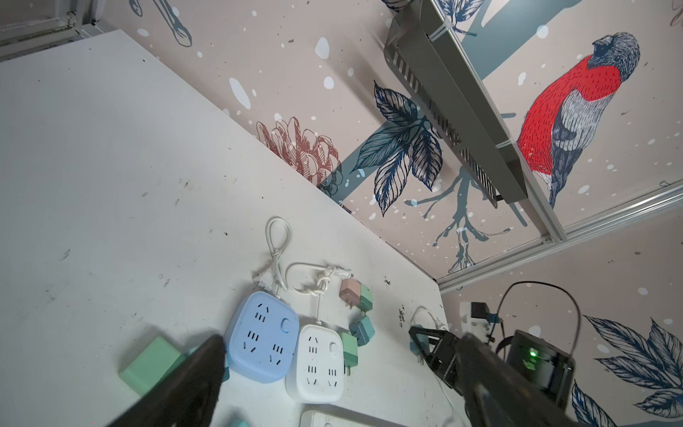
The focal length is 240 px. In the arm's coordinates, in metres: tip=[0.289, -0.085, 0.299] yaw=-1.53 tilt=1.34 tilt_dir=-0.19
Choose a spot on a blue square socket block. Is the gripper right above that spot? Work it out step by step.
Blue square socket block: at (261, 334)
Spot straight below the gripper: (133, 419)
Offset right in the picture ≈ 0.103 m
Offset up in the picture ≈ 0.091 m
Picture right, in the arm's axes = (cos(yaw), sin(yaw)) = (cos(-1.53), sin(-1.53)) = (0.041, -0.999)
Picture up, in the arm's axes = (-sin(yaw), cos(yaw)) = (0.999, 0.041)
Move = offset right · picture right + offset up · picture up = 0.103 · (0.041, -0.999) + 0.091 · (0.999, 0.041) = (0.095, -0.099) m
Goal = tip + move = (0.289, -0.085) + (0.095, -0.099) = (0.384, -0.184) m
Distance to move = √(0.095² + (-0.099)²) = 0.137 m
Lined up (within 0.02 m)? 0.137 ≥ 0.02, so no
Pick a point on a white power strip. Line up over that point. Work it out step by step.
White power strip: at (314, 381)
Spot straight below the gripper: (133, 419)
Offset right in the picture ≈ 0.202 m
Offset up in the picture ≈ 0.051 m
Picture right, in the arm's axes = (cos(yaw), sin(yaw)) = (cos(-1.53), sin(-1.53)) = (0.041, -0.999)
Picture up, in the arm's axes = (-sin(yaw), cos(yaw)) = (0.999, 0.041)
Move = offset right · picture right + offset up · picture up = 0.202 · (0.041, -0.999) + 0.051 · (0.999, 0.041) = (0.059, -0.200) m
Goal = tip + move = (0.289, -0.085) + (0.059, -0.200) = (0.348, -0.285) m
Distance to move = √(0.059² + (-0.200)²) = 0.209 m
Lined up before the move (within 0.02 m)? 0.209 ≥ 0.02, so no
